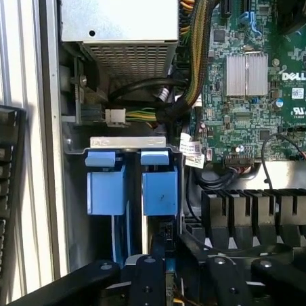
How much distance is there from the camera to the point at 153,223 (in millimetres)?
167

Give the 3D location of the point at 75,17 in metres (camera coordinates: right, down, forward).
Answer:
(-0.041, -0.072, 0.142)

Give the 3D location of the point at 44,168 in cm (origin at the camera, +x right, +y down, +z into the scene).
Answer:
(-13.1, 1.8, 32.1)

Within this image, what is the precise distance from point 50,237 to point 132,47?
0.271m

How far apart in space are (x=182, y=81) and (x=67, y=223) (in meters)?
0.142

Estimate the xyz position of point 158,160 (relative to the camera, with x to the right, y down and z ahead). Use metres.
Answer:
(0.003, 0.004, 0.154)

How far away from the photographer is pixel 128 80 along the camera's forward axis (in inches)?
9.35

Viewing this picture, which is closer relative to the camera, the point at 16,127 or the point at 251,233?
the point at 251,233

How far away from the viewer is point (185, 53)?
0.926 feet

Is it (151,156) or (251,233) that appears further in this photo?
(251,233)

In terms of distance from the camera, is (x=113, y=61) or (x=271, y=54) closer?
(x=113, y=61)

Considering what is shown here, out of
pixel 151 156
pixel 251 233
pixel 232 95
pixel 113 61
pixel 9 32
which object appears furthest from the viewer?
pixel 9 32

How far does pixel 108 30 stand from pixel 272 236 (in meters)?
0.203

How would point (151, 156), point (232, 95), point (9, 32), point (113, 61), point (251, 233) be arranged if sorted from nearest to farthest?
point (151, 156), point (113, 61), point (251, 233), point (232, 95), point (9, 32)

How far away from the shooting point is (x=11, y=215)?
0.310 metres

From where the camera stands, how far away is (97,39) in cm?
14.3

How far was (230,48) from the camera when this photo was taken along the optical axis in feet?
0.945

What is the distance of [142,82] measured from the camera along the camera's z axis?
209 millimetres

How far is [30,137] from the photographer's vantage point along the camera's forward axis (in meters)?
0.316

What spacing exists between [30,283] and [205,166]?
268 millimetres

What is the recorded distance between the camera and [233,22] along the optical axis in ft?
0.938

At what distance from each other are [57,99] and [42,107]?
192 mm

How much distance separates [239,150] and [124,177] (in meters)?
0.168
